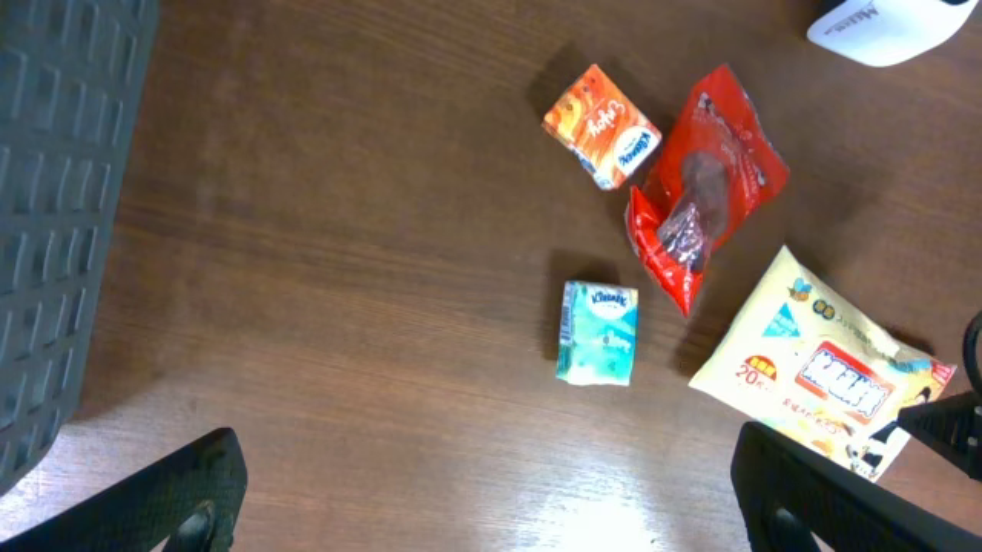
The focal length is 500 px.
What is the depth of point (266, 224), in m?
0.344
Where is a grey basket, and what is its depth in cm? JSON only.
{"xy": [77, 43], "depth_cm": 23.6}
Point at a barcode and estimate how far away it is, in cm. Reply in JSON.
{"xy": [571, 289], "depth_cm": 37.0}
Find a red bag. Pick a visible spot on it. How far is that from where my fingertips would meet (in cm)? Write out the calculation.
Where the fingertips would meet: at (487, 453), depth ≈ 9.5 cm
Red bag: at (721, 170), depth ≈ 36.5 cm
Forward = object depth - fingertip depth = 36.5 - 9.5 = 27.0 cm
Right of the fingertips ≈ 17.0 cm
Down from the fingertips ≈ -11.2 cm
Distance = √(forward² + right² + down²) = √(27.0² + 17.0² + (-11.2)²) = 33.8 cm
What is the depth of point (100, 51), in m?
0.258
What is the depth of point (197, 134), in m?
0.330
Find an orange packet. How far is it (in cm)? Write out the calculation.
Pixel: (594, 121)
Edges: (566, 92), (636, 166)
Apparent size = √((636 - 566)² + (166 - 92)²) = 102 px
Real size ≈ 7.2 cm
Depth = focal length · real size / apparent size = 500 · 7.2 / 102 = 35.3 cm
